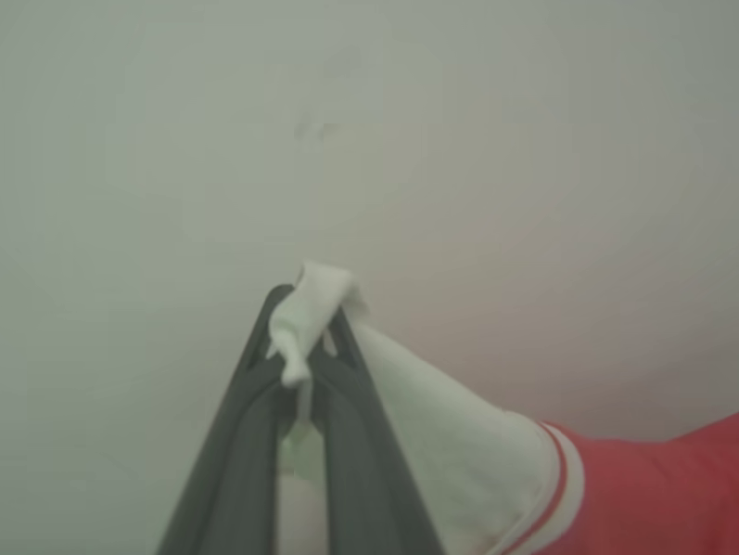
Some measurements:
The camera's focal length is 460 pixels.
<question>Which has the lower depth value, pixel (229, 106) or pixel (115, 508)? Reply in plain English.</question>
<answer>Out of pixel (229, 106) and pixel (115, 508), closest to the camera is pixel (229, 106).</answer>
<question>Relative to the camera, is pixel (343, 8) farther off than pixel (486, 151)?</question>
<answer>No</answer>
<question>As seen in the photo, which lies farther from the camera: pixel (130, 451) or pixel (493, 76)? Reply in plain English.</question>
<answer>Of pixel (130, 451) and pixel (493, 76), the one sitting further away is pixel (130, 451).</answer>
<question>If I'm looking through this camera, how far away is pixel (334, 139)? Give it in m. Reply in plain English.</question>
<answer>The photo places pixel (334, 139) at a depth of 0.221 meters.</answer>
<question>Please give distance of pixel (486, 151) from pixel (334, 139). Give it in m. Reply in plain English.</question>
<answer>Measured point to point, pixel (486, 151) and pixel (334, 139) are 0.078 meters apart.</answer>
